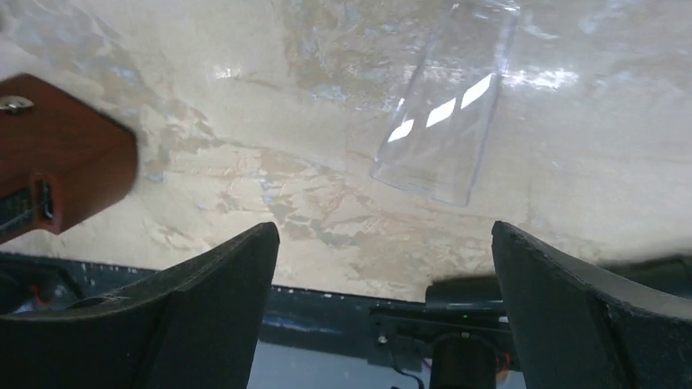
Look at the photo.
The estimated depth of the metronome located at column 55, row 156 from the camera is 287 millimeters.
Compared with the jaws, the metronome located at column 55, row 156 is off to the left.
